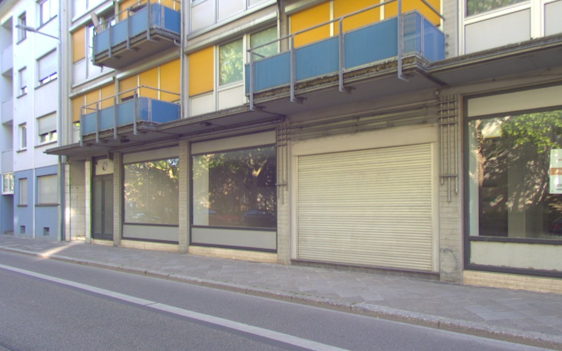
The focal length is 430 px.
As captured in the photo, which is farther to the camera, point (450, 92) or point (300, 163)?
point (300, 163)

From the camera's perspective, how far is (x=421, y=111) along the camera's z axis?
834cm

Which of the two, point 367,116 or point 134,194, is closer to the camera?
point 367,116

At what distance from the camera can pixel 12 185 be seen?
906 inches

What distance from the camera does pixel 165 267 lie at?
35.0 feet

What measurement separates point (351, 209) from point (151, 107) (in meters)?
6.67

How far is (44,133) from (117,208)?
25.6ft

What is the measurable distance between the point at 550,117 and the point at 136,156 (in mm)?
12275

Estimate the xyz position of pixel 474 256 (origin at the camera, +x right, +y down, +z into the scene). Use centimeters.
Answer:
(345, 141, 774)

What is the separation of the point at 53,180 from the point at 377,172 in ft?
53.2

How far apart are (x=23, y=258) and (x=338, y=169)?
11.4 metres

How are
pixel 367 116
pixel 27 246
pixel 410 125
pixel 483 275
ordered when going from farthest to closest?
pixel 27 246
pixel 367 116
pixel 410 125
pixel 483 275

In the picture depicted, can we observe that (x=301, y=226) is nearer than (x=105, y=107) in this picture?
Yes

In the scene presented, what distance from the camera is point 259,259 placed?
11.0m

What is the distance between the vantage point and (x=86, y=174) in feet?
56.4

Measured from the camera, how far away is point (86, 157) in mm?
17327

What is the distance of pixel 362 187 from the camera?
30.5 feet

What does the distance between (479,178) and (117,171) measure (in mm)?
12219

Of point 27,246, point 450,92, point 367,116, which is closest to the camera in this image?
point 450,92

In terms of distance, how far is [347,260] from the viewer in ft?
31.0

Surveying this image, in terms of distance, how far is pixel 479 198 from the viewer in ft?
27.3

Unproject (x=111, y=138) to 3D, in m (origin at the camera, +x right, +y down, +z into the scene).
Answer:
(-5.29, -1.13, 13.41)

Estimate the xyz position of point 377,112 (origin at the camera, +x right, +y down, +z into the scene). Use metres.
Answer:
(1.98, -1.25, 9.05)
